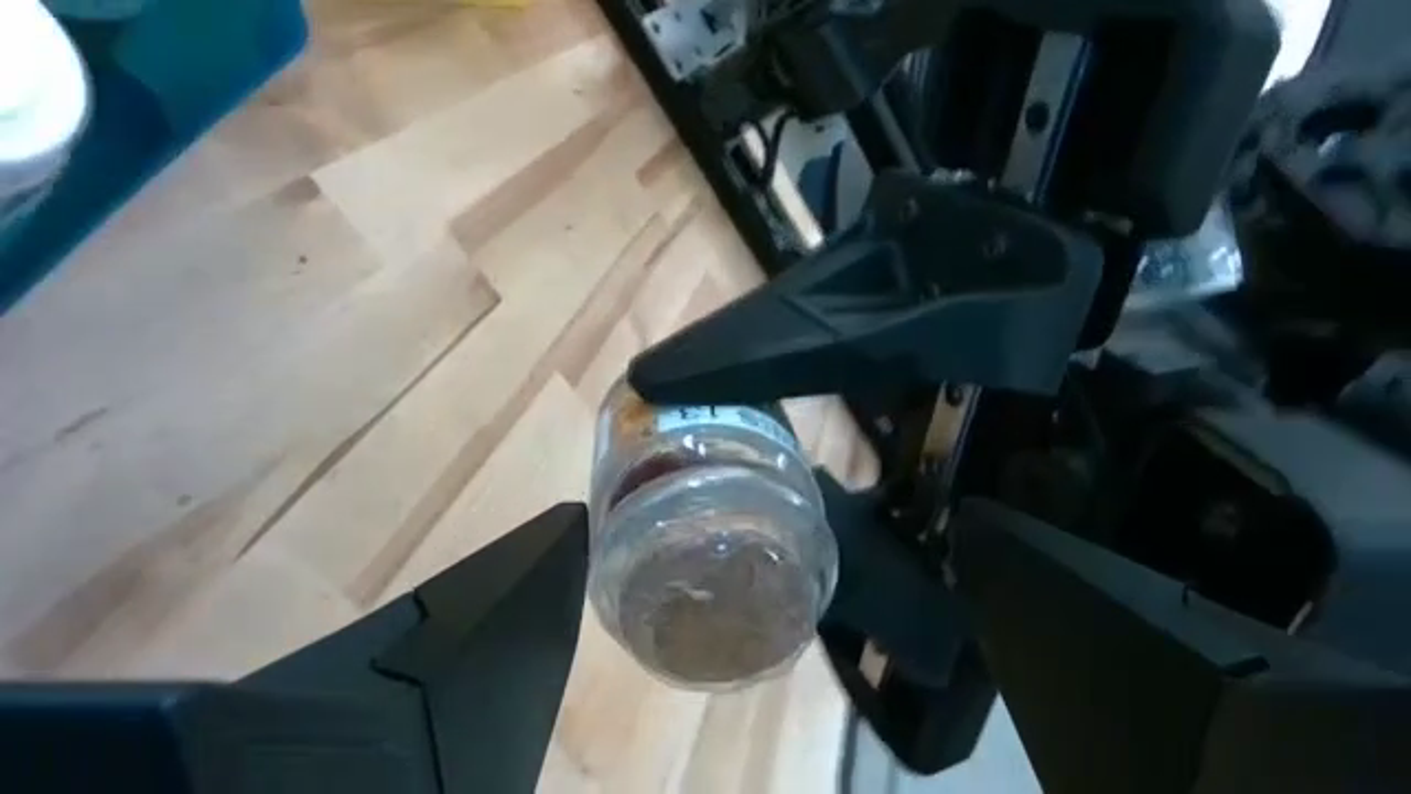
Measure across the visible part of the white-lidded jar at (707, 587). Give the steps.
True span ≈ 4.5 cm
Opposite edges: (697, 685), (728, 407)
Span in the image = sqrt((728 - 697)^2 + (685 - 407)^2) = 280 px
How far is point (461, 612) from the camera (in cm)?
7.0
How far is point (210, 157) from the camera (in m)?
0.252
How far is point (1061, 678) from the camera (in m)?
0.080
